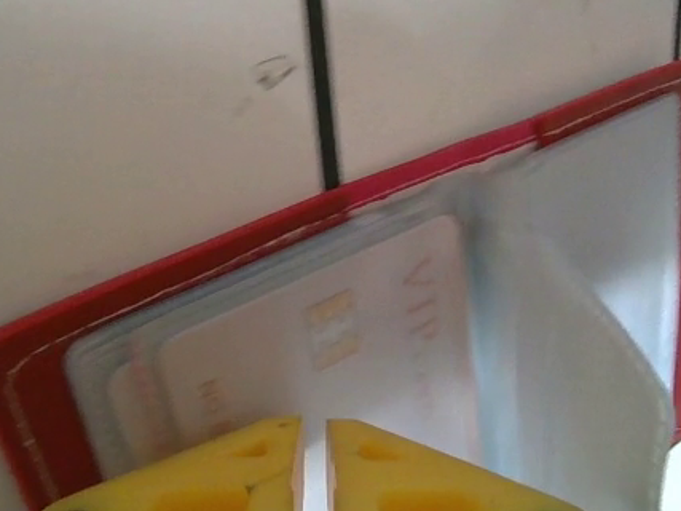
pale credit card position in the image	[342, 342]
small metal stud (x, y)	no small metal stud in view
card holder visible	yes
